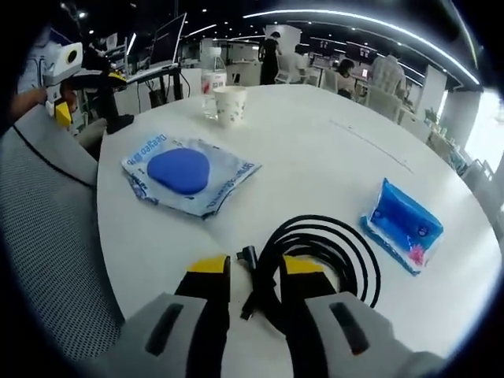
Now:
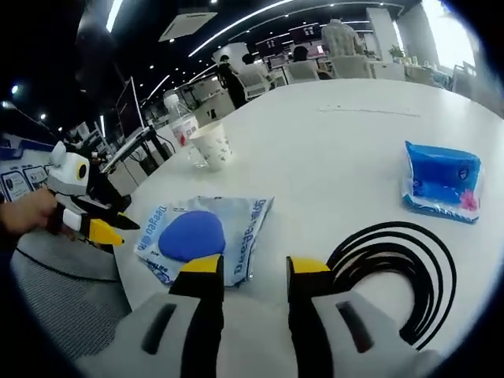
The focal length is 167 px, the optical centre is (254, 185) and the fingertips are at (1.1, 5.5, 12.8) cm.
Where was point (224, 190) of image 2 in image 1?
[223, 144]
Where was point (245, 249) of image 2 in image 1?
[223, 192]
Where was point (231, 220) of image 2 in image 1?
[219, 168]
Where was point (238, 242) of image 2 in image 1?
[219, 185]
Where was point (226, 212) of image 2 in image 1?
[218, 160]
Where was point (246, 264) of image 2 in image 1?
[220, 202]
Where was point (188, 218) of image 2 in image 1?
[183, 153]
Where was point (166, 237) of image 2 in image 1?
[157, 161]
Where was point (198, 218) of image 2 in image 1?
[192, 156]
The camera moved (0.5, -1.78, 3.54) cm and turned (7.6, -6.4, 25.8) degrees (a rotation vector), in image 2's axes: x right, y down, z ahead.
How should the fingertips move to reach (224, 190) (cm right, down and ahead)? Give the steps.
In image 1: (223, 144)
Lens distortion: small
Without the rotation = (223, 144) rotated by (-7.6, 6.4, -25.8) degrees = (232, 179)
Disparity in y = 179 - 190 = -11 px
Pixels from centre = 179 - 185 = -6 px
Depth = (focal length × move down - pixels from centre × move ahead) / disparity = (167 × (-1.78) - (-6) × 3.54) / (-11) = (-297.26 - (-21.24)) / (-11) = -276.02 / (-11) = 25.1 cm
Right of the camera = (x - centre x) × depth / focal length = (224 - 254) × 25.1 / 167 = -4.5 cm
Down from the camera = (y - centre y) × depth / focal length = (190 - 185) × 25.1 / 167 = 0.8 cm
Offset = (right, down, depth) - fingertips = (-4.5, 0.8, 25.1) - (1.1, 5.5, 12.8) = (-5.6, -4.7, 12.3) cm
Would closing now pinch that exact spot? no
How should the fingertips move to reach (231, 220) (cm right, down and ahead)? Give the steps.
In image 1: (219, 168)
Lens distortion: small
Without the rotation = (219, 168) rotated by (-7.6, 6.4, -25.8) degrees = (239, 202)
Disparity in y = 202 - 220 = -18 px
Pixels from centre = 202 - 185 = 17 px
Depth = (focal length × move down - pixels from centre × move ahead) / disparity = (167 × (-1.78) - 17 × 3.54) / (-18) = (-297.26 - 60.18) / (-18) = -357.44 / (-18) = 19.9 cm
Right of the camera ≈ -2.9 cm
Down from the camera ≈ 4.3 cm
Offset = (right, down, depth) - fingertips = (-2.9, 4.3, 19.9) - (1.1, 5.5, 12.8) = (-4.0, -1.2, 7.1) cm
Would closing now pinch that exact spot? no
